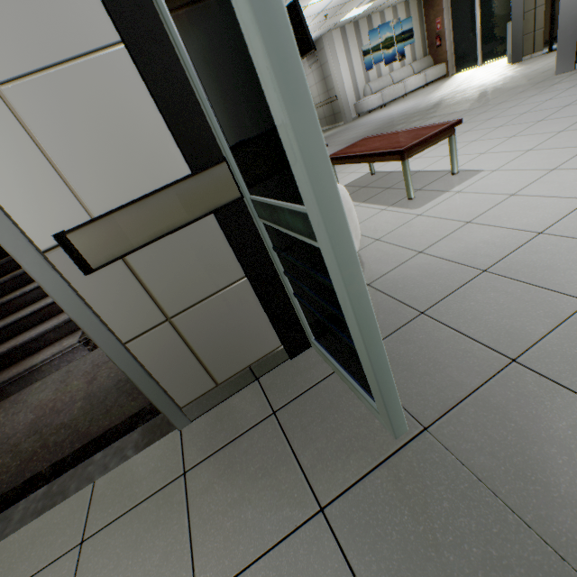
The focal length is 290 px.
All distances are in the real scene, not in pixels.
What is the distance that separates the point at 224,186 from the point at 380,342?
0.90 metres

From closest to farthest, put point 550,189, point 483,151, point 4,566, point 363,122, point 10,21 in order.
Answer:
point 10,21
point 4,566
point 550,189
point 483,151
point 363,122

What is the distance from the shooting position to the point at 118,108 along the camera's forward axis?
1070 mm

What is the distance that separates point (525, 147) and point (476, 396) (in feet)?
10.8

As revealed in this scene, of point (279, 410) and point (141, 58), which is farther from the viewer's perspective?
point (279, 410)

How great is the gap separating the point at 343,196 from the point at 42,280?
5.87ft

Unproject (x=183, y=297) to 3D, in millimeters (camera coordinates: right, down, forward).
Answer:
(-510, 42, 1400)

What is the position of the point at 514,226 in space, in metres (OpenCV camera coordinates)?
(1.58, -0.43, 2.02)

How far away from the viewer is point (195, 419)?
5.39ft

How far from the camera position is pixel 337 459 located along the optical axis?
1.17 meters

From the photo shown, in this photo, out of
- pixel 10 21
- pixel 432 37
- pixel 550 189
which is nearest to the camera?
pixel 10 21

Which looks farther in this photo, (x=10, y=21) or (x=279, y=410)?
(x=279, y=410)

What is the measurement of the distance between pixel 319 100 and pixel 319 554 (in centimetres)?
1638

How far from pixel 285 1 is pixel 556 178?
23.9ft

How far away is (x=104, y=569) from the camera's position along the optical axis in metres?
1.16

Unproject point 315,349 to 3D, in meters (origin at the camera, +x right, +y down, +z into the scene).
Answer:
(0.16, 0.36, 1.73)

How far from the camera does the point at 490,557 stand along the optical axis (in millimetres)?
804

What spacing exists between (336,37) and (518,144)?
11934mm

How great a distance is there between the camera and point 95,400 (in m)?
2.18

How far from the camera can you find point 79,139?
1.06m

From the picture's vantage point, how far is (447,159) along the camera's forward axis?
3740 mm

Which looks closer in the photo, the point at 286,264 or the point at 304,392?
the point at 286,264

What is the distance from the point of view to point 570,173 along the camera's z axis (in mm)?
2320
